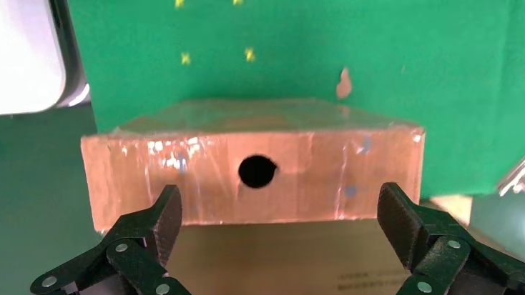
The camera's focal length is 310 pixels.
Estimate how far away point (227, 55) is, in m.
0.346
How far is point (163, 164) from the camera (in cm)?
16.5
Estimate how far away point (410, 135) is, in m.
0.164
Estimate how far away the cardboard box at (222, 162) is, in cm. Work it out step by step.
True size ≈ 17.7 cm
Opposite edges: (85, 169), (422, 152)
Size in pixels = √((422 - 85)² + (169 - 152)²) = 337 px
Depth = focal length · true size / size in pixels = 310 · 17.7 / 337 = 16.3 cm
